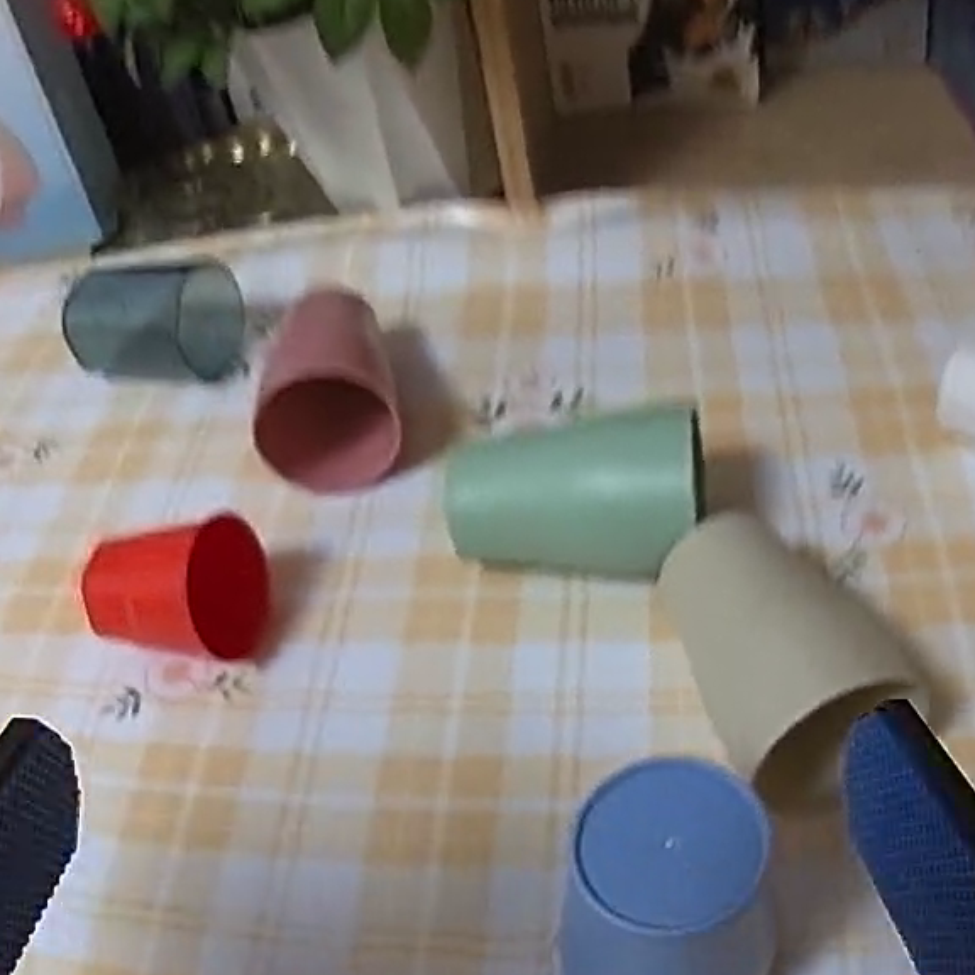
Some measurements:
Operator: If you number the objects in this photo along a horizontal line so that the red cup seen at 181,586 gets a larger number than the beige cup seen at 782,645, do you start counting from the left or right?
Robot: right
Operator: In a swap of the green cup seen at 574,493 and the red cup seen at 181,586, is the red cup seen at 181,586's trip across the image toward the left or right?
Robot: right
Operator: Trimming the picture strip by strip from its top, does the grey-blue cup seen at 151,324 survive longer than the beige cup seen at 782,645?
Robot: no
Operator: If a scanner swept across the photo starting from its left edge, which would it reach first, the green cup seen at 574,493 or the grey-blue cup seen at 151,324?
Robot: the grey-blue cup
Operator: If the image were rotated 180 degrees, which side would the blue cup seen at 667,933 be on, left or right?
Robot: left
